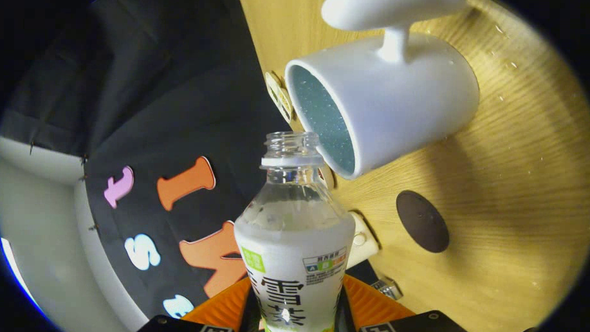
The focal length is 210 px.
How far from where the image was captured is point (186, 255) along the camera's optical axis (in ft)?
2.343

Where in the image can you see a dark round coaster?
(423, 221)

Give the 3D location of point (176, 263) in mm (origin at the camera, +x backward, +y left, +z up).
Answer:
(-717, 522, -469)

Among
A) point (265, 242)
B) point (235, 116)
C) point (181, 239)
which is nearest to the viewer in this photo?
point (265, 242)

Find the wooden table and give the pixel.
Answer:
(524,204)

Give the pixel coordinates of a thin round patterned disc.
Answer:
(279, 96)

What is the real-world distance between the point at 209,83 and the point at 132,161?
0.628m

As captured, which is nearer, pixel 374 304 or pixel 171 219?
pixel 374 304

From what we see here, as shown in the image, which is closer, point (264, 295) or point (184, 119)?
point (264, 295)

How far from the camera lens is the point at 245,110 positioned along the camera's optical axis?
2.911 ft

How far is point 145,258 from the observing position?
2.435 feet

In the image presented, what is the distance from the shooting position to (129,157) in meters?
0.910

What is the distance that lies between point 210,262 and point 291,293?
0.789 meters

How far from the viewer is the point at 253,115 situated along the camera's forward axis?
2.873 ft

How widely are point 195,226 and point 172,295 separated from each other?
455 millimetres

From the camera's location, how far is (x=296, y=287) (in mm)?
81

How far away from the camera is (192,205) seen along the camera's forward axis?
779 millimetres

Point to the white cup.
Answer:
[395,101]

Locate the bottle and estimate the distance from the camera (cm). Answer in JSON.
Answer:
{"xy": [295, 255], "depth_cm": 7.7}

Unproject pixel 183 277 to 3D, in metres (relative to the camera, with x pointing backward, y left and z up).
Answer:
(-0.697, 0.491, -0.539)

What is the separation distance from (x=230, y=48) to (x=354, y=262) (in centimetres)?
127.5

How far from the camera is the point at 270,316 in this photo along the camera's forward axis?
0.091 m
